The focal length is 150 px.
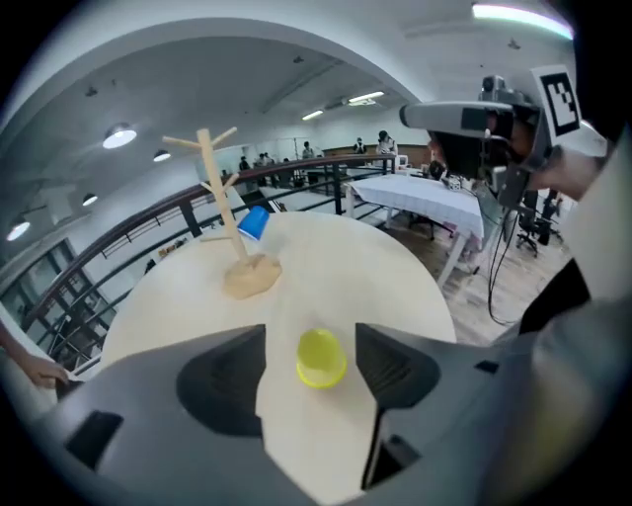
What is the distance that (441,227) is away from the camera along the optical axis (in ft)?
6.525

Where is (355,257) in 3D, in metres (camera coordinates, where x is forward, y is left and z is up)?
(0.389, -0.108, -0.013)

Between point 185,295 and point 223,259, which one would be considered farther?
point 223,259

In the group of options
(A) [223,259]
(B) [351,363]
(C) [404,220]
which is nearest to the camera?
(B) [351,363]

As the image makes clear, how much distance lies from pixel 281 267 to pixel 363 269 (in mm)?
209

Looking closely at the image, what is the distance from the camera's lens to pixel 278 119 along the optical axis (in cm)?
452.6

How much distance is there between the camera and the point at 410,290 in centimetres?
27.9

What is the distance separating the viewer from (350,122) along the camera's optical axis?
186.76 inches

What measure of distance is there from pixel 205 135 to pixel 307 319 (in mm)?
378

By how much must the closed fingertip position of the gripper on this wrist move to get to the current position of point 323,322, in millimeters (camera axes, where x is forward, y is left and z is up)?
(138, -8, -70)

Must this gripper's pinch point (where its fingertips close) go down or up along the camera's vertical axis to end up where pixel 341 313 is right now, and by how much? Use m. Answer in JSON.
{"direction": "down", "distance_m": 0.059}

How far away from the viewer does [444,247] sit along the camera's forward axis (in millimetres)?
1618

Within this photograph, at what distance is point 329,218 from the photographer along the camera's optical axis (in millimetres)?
616

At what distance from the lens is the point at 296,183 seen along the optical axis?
4253 mm

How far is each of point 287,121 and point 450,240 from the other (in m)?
6.679

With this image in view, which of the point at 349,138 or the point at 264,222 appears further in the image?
the point at 349,138

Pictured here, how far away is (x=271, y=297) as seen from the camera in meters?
0.306

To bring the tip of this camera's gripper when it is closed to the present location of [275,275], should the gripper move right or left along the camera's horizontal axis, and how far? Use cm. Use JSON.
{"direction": "left", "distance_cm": 10.5}

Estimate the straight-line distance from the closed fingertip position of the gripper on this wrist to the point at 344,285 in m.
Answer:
0.214

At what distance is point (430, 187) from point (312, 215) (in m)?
1.089

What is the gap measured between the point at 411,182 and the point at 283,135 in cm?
599.8

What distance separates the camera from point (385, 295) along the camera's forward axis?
0.279 metres

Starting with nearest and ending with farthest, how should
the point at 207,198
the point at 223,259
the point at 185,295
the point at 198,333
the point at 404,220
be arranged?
the point at 198,333 → the point at 185,295 → the point at 223,259 → the point at 404,220 → the point at 207,198

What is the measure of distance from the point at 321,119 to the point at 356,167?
527.8 cm

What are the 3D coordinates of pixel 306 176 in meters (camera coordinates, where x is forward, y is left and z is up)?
(3.989, 0.225, 2.194)

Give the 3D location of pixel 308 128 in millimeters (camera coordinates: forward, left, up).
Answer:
(5404, 257, 5422)

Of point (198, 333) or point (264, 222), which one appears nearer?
point (198, 333)
